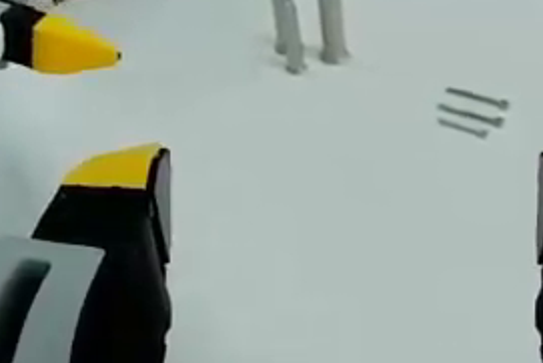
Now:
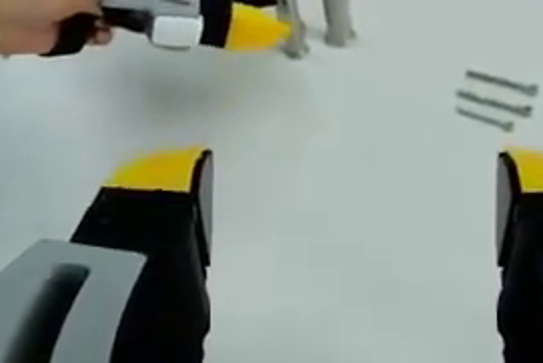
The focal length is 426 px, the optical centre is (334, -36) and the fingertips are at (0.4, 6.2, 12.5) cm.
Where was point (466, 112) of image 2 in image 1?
[446, 122]
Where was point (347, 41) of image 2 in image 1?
[341, 59]
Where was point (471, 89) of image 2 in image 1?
[451, 103]
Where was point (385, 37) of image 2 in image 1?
[376, 55]
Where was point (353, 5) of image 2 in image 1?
[347, 27]
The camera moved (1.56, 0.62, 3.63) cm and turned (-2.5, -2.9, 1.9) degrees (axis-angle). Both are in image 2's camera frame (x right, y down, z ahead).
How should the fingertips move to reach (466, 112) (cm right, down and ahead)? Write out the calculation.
Match in image 1: (446, 122)
Lens distortion: too large to triangulate
Depth ≈ 24.3 cm
Right of the camera ≈ 8.1 cm
Down from the camera ≈ 9.1 cm
From the fingertips = (right, down, depth) - fingertips = (8.1, 9.1, 24.3) - (0.4, 6.2, 12.5) = (7.7, 2.9, 11.8) cm
Between the fingers? no
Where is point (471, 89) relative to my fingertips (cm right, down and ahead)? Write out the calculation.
Match in image 1: (451, 103)
Lens distortion: too large to triangulate
Depth ≈ 26.2 cm
Right of the camera ≈ 9.1 cm
Down from the camera ≈ 8.2 cm
From the fingertips = (right, down, depth) - fingertips = (9.1, 8.2, 26.2) - (0.4, 6.2, 12.5) = (8.7, 2.0, 13.7) cm
Between the fingers? no
